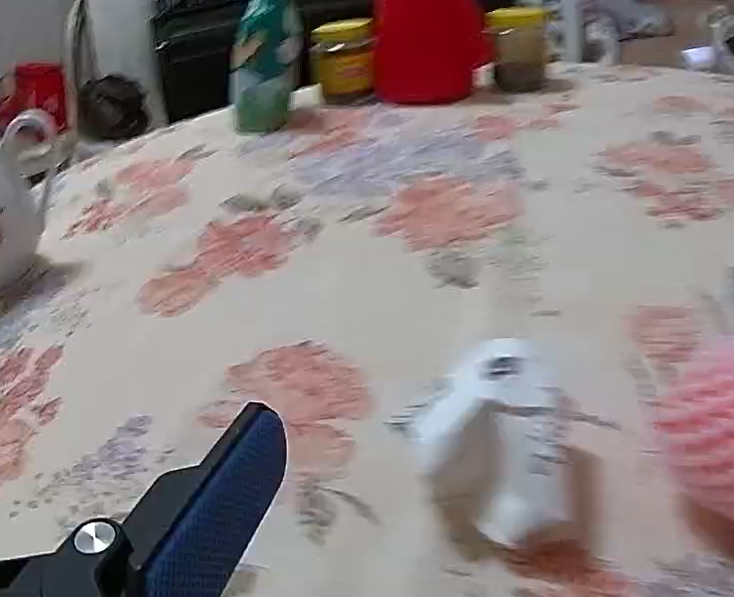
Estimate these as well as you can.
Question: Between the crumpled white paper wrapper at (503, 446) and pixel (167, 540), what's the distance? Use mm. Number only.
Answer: 155

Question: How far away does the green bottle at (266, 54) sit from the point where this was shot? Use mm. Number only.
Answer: 720

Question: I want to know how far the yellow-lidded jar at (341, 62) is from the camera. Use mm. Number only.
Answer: 802

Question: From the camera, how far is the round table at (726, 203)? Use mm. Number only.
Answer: 429

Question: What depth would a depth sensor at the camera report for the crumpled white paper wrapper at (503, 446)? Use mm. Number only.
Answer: 214

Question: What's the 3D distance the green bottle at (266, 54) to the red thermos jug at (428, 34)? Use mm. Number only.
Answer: 210

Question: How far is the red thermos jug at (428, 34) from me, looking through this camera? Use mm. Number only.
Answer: 736

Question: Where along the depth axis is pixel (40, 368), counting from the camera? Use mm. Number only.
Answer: 375

